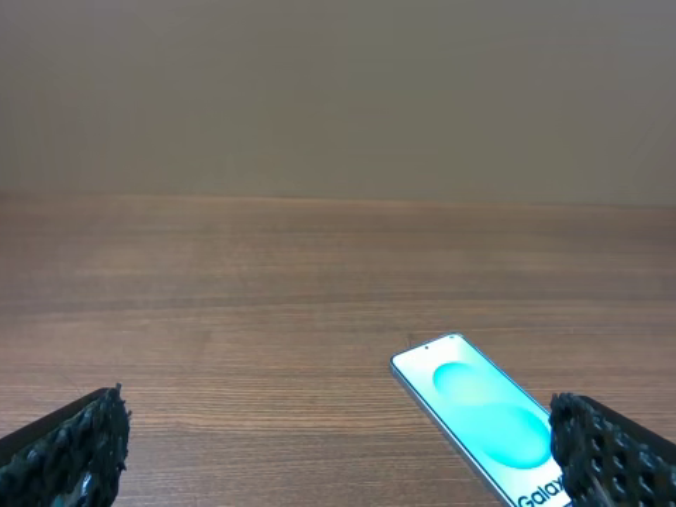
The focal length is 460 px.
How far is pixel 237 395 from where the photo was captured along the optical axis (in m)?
0.320

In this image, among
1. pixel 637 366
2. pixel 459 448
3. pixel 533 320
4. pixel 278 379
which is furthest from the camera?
pixel 533 320

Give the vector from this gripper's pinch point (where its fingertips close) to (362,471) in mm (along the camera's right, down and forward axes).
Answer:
(14, 96, 177)

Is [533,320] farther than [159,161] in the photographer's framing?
No

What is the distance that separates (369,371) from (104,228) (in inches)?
14.14

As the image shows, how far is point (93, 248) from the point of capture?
48.6 centimetres

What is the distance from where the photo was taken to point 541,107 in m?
0.565

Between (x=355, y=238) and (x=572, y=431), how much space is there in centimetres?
43.9

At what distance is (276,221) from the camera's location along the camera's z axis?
0.557 metres

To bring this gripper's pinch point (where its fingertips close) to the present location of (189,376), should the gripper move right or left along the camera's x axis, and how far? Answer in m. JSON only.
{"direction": "left", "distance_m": 0.109}

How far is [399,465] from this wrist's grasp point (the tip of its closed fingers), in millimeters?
208

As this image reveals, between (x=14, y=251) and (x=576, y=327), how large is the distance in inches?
21.92

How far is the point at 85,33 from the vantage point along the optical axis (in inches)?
19.99

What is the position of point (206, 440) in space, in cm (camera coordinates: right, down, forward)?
(-8.3, 11.7, 28.8)

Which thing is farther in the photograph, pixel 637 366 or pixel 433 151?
pixel 433 151

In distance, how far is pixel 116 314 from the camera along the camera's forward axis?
39.4cm

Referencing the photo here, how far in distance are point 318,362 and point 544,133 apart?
0.436m

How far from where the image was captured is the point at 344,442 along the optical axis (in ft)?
0.949

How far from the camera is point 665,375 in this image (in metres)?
0.349

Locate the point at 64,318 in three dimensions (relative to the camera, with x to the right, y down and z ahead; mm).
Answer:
(-230, 55, 386)

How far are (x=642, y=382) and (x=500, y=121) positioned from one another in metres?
0.353

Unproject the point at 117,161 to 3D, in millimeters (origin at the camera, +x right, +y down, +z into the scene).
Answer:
(-279, -117, 584)

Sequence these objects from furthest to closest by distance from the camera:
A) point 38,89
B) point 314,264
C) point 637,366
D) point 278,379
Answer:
point 38,89, point 314,264, point 637,366, point 278,379

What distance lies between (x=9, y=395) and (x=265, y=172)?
0.372 m

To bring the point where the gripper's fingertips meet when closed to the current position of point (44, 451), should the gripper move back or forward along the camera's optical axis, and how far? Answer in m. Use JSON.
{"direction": "back", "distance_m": 0.023}

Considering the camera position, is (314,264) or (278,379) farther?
(314,264)

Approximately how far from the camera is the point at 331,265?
0.474m
